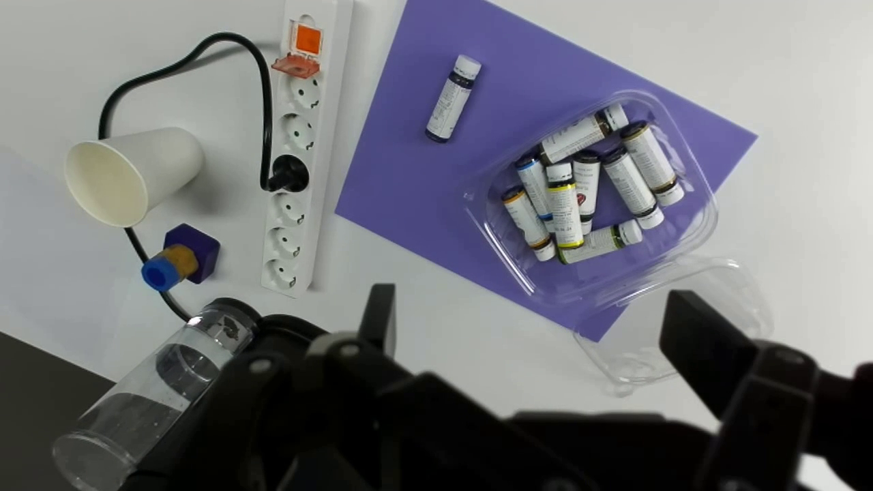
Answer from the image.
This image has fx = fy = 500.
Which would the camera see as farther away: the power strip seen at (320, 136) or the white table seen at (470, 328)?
white table
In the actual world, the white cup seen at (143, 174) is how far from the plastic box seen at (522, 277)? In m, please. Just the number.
0.390
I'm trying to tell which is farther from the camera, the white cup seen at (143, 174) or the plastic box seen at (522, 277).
plastic box
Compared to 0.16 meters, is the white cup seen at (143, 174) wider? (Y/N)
N
